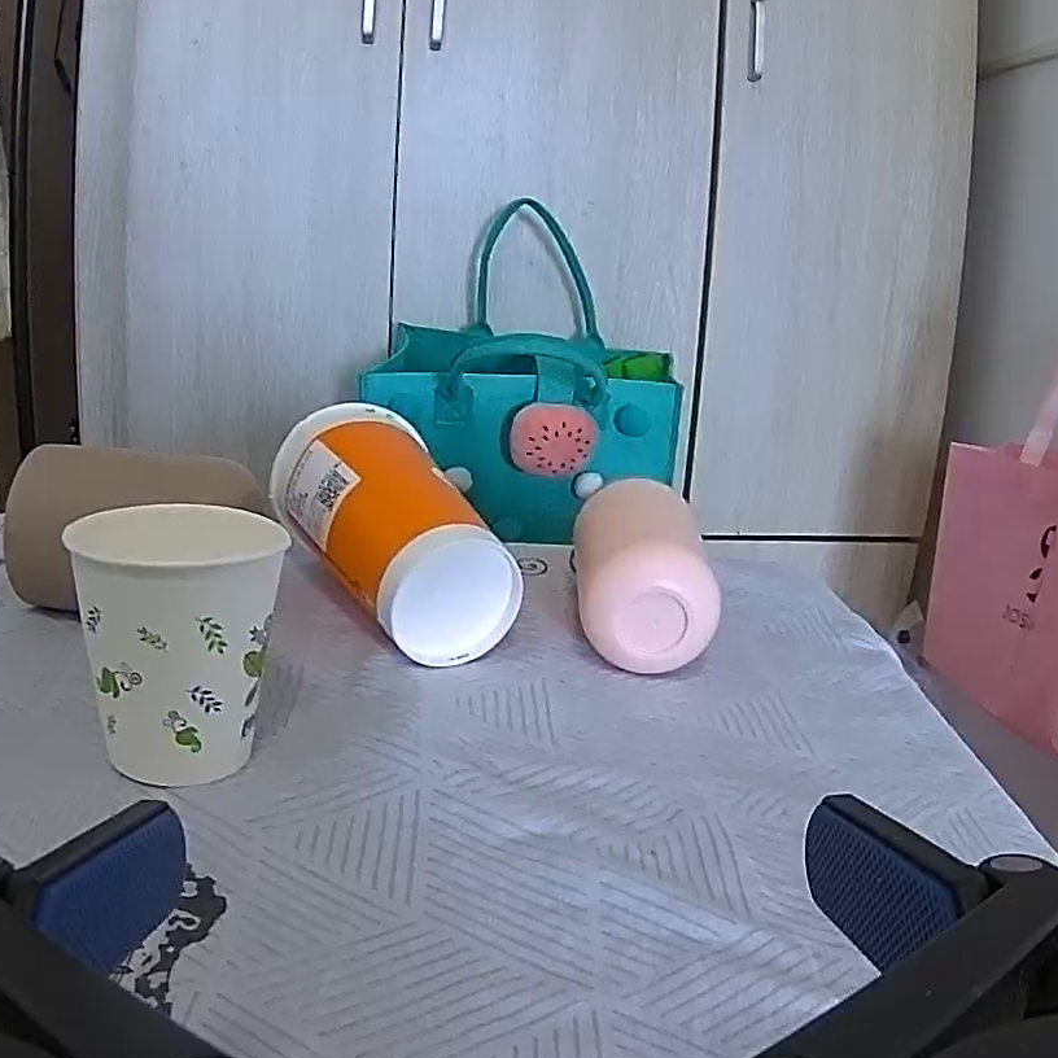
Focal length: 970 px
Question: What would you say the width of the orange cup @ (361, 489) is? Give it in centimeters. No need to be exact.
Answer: 6

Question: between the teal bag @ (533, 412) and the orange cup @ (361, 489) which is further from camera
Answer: teal bag

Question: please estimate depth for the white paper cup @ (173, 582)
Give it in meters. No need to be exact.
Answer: 0.27

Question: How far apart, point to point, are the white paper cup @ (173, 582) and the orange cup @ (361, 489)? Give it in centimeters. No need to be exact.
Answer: 16

